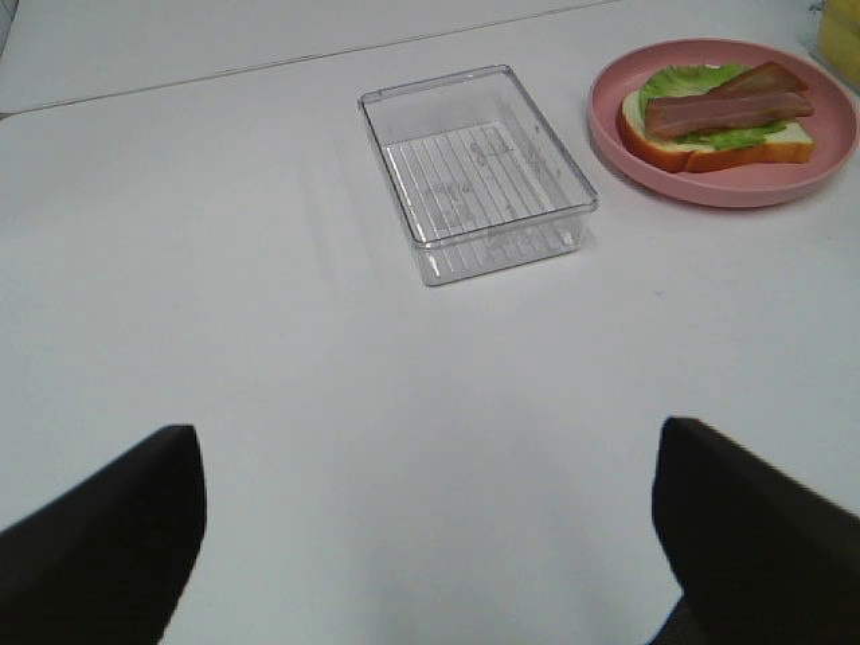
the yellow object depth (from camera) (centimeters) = 59.4
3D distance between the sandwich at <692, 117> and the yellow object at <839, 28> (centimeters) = 19.4
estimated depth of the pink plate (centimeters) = 53.9
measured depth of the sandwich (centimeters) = 53.0
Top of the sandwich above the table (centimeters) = 3.8
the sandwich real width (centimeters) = 15.2
